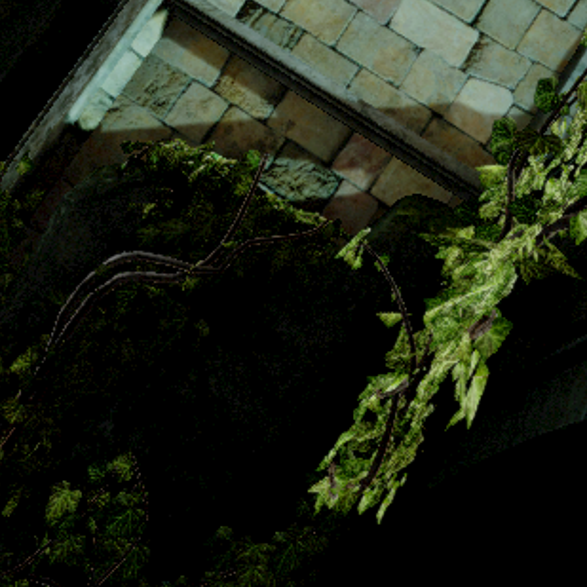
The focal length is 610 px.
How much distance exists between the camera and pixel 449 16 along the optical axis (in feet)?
16.9

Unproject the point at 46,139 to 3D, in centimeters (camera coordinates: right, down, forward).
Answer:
(-203, -131, 506)

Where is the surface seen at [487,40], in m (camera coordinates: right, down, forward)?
(1.74, -2.28, 5.13)

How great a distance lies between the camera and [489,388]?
3279mm

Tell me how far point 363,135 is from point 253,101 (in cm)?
102

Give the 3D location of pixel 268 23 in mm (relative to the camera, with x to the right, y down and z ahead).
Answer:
(-207, -2429, 5212)

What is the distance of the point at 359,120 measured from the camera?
5.11m

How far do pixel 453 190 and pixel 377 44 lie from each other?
1.47 metres

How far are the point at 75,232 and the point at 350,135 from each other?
7.84 feet

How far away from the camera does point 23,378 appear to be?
436 cm

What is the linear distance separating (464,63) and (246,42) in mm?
1940

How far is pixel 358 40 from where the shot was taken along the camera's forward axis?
17.0ft

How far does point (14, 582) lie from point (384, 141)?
4.08 meters

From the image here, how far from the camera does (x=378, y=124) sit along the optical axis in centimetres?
505

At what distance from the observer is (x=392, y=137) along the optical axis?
16.7 ft

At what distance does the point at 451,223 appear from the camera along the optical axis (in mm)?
4632

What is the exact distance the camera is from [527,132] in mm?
3009

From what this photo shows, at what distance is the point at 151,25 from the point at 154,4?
0.18 meters
